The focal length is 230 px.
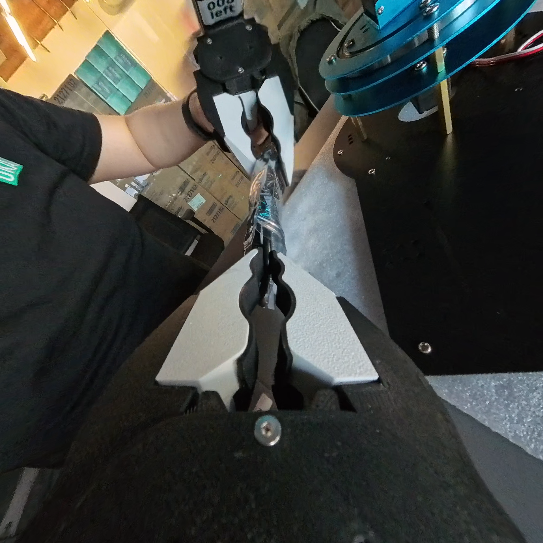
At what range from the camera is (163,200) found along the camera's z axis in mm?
2135

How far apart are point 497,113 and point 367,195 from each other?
0.086 meters

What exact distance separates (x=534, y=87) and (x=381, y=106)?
8.6cm

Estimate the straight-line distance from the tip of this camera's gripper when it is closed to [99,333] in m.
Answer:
0.231

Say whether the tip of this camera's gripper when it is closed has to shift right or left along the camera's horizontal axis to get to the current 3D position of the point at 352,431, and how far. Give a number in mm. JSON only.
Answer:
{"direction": "right", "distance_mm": 19}

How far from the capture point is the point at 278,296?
0.359ft

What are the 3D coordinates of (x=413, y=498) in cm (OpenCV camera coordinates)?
(2.5, 4.1, 4.1)

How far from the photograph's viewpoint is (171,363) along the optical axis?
0.225 feet

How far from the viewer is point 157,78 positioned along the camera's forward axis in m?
1.894

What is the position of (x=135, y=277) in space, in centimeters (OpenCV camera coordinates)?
(-18.2, 0.8, 30.6)

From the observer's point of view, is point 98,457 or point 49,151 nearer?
point 98,457

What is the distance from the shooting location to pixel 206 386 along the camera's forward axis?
0.208 ft

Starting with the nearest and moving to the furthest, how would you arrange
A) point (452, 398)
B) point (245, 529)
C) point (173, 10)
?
point (245, 529) → point (452, 398) → point (173, 10)

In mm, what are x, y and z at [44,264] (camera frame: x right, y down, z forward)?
(-235, -7, 236)

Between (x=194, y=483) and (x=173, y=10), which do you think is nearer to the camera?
(x=194, y=483)

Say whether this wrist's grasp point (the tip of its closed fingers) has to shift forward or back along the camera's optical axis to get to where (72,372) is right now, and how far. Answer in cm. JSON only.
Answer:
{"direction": "forward", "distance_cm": 8.1}

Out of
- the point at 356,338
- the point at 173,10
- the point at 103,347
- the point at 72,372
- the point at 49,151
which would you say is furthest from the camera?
the point at 173,10

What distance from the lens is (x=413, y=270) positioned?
13.0 cm

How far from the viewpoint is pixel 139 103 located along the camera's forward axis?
1.834 metres

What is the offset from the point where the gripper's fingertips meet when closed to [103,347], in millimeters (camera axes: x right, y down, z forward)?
(-187, 98, 102)

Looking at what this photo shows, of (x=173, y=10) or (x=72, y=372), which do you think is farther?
(x=173, y=10)

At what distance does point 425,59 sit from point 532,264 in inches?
5.41

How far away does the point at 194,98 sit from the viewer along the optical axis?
0.295 meters

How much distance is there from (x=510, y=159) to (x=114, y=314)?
367 millimetres

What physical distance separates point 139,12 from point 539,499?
9.339ft

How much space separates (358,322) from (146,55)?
8.743 ft

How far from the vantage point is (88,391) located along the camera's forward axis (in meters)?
0.250
